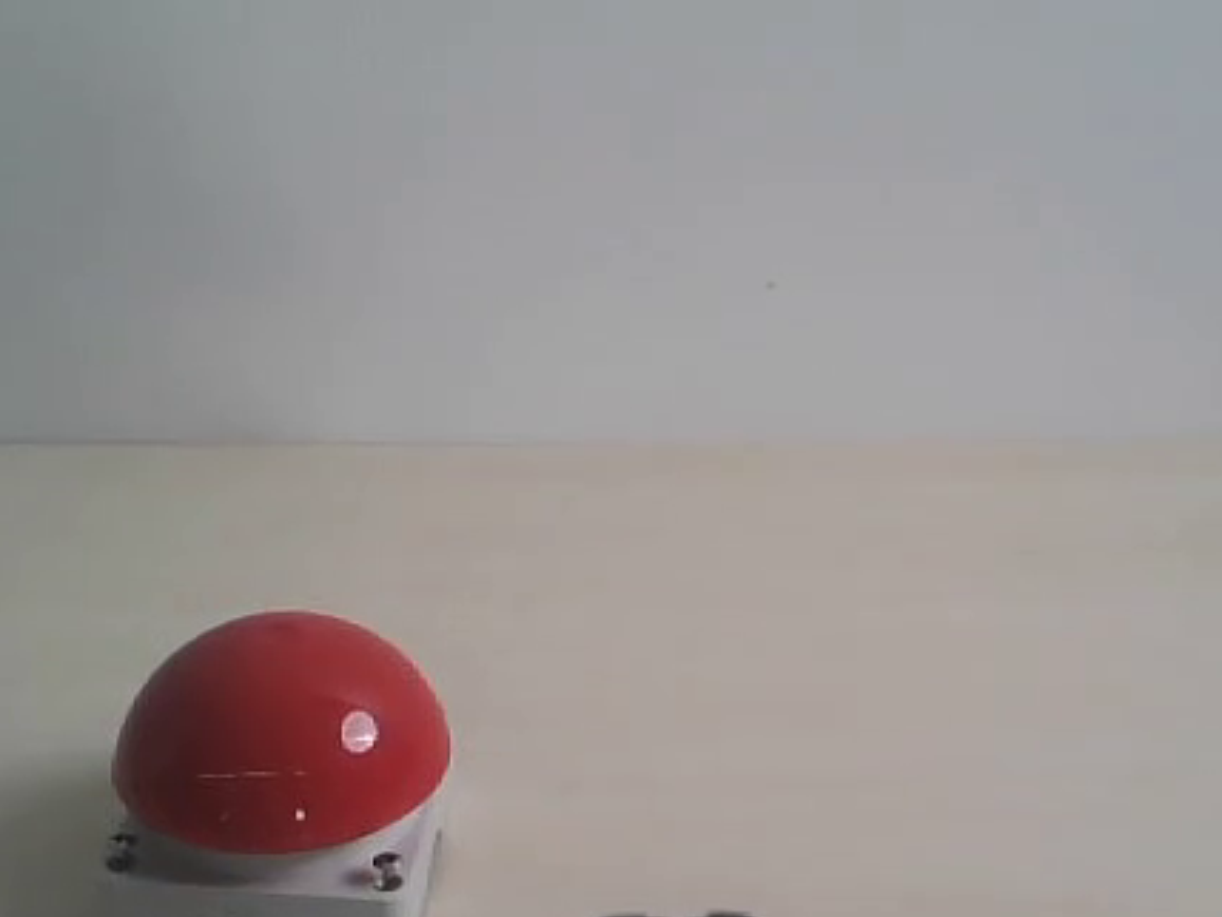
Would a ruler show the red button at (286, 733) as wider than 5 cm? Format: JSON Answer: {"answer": true}
